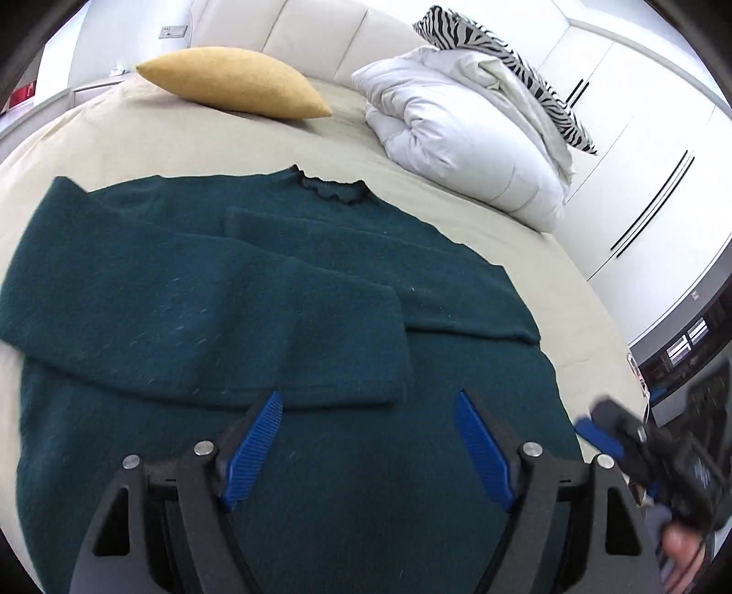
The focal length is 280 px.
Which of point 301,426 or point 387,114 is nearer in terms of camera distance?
point 301,426

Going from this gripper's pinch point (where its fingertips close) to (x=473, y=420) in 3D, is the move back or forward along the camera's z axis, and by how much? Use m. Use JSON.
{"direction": "back", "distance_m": 0.040}

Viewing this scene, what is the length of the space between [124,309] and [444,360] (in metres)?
0.23

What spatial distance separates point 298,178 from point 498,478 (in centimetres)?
31.5

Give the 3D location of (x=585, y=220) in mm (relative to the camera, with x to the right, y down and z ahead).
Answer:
(1373, -601, 1281)

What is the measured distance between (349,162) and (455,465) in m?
0.43

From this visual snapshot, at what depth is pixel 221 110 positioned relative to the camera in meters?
0.39

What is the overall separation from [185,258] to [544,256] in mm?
760

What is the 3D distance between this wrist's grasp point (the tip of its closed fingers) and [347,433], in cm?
3.5

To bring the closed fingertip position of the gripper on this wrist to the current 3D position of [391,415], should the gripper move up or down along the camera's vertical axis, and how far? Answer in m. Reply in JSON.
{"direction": "down", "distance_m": 0.026}

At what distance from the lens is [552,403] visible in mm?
244

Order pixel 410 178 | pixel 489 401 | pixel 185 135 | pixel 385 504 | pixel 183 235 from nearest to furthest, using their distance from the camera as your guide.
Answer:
pixel 385 504
pixel 183 235
pixel 489 401
pixel 185 135
pixel 410 178

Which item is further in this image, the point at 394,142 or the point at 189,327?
the point at 394,142

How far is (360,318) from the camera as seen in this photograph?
0.640ft

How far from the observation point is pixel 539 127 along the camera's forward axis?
18.47 inches

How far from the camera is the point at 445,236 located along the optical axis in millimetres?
362

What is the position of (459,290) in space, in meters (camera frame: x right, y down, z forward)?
(0.098, -0.027, 0.285)

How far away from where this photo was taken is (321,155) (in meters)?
0.38

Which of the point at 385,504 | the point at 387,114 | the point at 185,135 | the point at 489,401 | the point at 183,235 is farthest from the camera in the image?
the point at 387,114

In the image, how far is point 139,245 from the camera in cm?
14.4

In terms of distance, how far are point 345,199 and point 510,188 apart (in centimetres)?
44.9

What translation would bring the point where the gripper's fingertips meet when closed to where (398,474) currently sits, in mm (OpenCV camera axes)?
(19, 56, 11)

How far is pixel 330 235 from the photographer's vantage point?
9.72 inches

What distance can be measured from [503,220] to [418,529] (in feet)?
2.17

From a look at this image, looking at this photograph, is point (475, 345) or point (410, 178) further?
point (410, 178)

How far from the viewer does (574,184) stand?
130.8 cm

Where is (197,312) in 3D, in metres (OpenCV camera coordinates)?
(-0.097, -0.002, 0.141)
